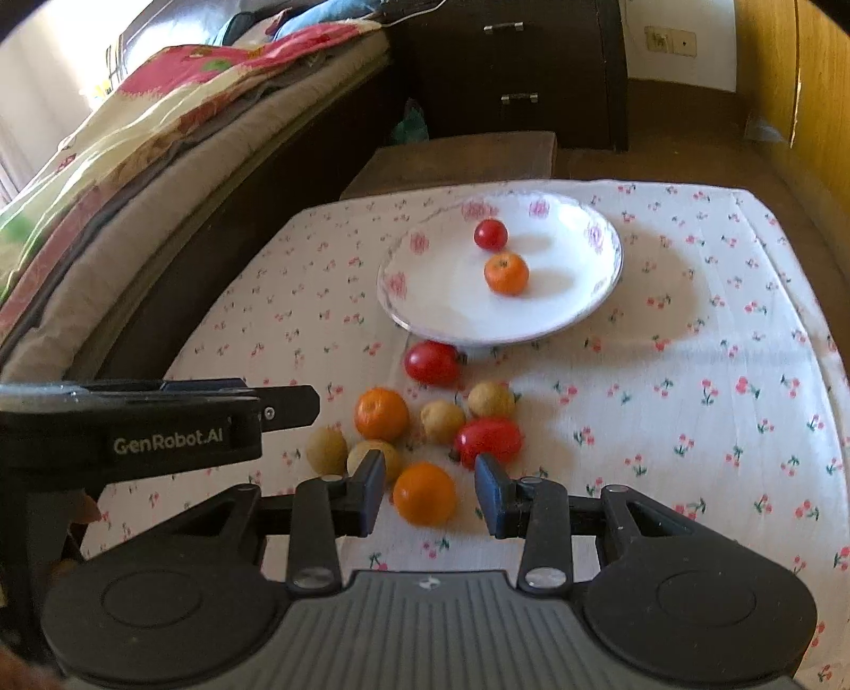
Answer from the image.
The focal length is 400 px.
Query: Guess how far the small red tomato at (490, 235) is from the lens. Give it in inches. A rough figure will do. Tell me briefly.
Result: The distance from the camera to the small red tomato at (490, 235) is 12 in.
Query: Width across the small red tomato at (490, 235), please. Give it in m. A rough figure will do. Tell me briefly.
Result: The breadth of the small red tomato at (490, 235) is about 0.03 m.
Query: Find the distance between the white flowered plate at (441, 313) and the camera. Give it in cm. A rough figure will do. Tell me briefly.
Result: Along the camera's viewing axis, the white flowered plate at (441, 313) is 29 cm out.
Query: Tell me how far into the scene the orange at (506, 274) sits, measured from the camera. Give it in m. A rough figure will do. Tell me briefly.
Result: The orange at (506, 274) lies at roughly 0.27 m from the camera.
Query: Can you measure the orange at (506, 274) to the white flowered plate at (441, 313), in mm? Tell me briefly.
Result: The distance from the orange at (506, 274) to the white flowered plate at (441, 313) is 56 mm.
